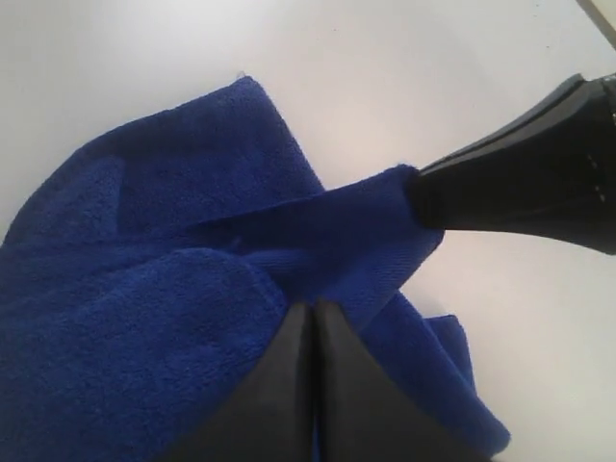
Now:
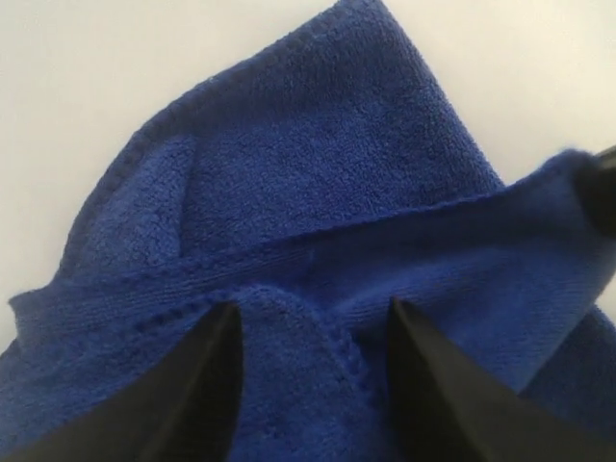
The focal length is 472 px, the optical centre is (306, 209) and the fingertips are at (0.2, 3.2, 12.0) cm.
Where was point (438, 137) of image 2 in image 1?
[299, 179]
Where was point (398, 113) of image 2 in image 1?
[273, 161]
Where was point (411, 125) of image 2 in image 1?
[281, 170]
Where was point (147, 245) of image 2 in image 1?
[93, 223]
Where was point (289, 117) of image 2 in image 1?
[195, 156]
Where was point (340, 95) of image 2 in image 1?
[232, 145]
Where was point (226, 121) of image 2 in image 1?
[147, 152]
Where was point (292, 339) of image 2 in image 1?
[230, 280]
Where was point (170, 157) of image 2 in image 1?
[107, 169]
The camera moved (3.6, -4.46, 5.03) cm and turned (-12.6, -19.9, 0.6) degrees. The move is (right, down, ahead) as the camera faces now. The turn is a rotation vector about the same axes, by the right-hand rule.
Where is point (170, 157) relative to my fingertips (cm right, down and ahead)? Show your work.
Match in image 1: (107, 169)
Lens distortion: small
Corrected for the turn = (107, 169) rotated by (12.6, 19.9, -0.6) degrees = (277, 69)
Disparity in x = 277 - 170 = 107 px
Pixels from centre = 277 - 306 = -29 px
Depth = (focal length · move right - pixels from centre · move ahead) / disparity = (472 · 3.6 - (-29) · 5.03) / 107 = (1699.2 - (-145.87)) / 107 = 1845.07 / 107 = 17.2 cm
Right of the camera = (x - centre x) · depth / focal length = (170 - 306) · 17.2 / 472 = -5.0 cm
Down from the camera = (y - centre y) · depth / focal length = (157 - 209) · 17.2 / 472 = -1.9 cm
Offset = (right, down, depth) - fingertips = (-5.0, -1.9, 17.2) - (0.2, 3.2, 12.0) = (-5.2, -5.1, 5.2) cm
Is that point where the fingertips would close? no
